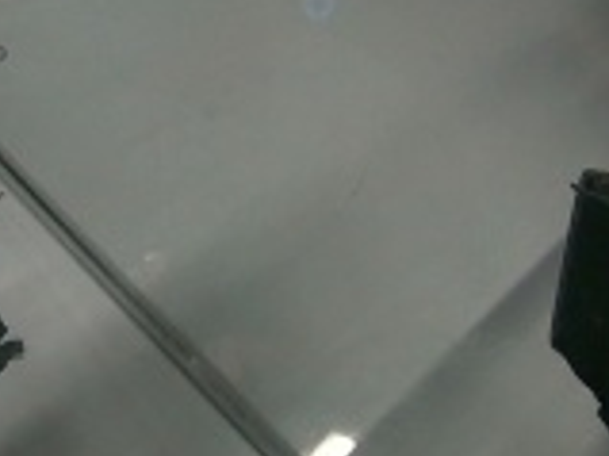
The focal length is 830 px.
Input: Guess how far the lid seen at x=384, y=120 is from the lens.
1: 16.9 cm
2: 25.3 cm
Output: 1: 16.9 cm
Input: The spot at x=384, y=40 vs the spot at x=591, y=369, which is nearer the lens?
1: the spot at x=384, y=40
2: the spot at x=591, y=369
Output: 2: the spot at x=591, y=369
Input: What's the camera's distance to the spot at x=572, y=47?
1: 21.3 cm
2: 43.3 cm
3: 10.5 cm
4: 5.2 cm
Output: 1: 21.3 cm
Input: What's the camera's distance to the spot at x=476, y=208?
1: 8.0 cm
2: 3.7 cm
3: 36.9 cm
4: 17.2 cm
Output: 4: 17.2 cm
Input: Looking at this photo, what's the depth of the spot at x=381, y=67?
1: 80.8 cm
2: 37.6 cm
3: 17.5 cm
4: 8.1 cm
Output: 3: 17.5 cm
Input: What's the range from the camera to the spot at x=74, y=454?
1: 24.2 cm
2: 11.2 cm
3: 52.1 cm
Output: 2: 11.2 cm
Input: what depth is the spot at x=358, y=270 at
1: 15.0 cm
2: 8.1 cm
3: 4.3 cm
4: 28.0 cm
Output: 1: 15.0 cm
